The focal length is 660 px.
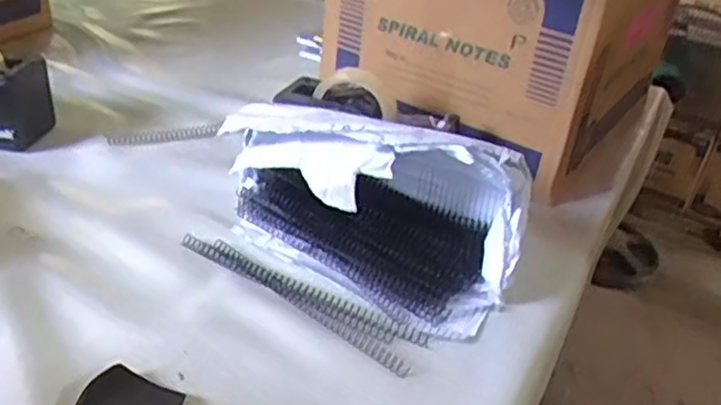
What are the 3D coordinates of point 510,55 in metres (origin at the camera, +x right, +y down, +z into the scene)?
(0.155, -0.152, 0.684)

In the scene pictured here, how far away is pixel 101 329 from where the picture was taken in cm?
51.8

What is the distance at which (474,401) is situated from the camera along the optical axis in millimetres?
491

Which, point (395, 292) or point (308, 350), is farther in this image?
point (395, 292)

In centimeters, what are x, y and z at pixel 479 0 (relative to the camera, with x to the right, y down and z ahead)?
(13.0, -22.1, 72.3)

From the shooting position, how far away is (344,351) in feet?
1.699

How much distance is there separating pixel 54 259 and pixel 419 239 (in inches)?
12.65

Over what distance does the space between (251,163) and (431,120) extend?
0.197 m

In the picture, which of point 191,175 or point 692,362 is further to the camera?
point 692,362

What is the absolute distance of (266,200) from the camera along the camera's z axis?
658 mm

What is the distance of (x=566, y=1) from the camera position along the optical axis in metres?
0.682

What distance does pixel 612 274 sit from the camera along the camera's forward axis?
189.9 centimetres

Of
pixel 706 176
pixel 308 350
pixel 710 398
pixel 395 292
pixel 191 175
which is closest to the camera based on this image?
pixel 308 350

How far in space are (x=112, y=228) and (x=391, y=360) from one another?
0.303 meters

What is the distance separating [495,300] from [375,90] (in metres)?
0.249

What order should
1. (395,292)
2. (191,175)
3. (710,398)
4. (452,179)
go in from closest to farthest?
(395,292) < (452,179) < (191,175) < (710,398)

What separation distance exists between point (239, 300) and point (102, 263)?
0.421 ft

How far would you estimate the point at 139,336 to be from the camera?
20.37 inches

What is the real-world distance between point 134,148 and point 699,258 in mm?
1818

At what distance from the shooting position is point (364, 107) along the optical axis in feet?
2.327

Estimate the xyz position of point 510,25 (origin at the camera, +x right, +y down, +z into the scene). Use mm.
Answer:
(160, -190, 709)

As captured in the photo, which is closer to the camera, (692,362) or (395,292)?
(395,292)

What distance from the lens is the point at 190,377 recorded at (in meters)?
0.487
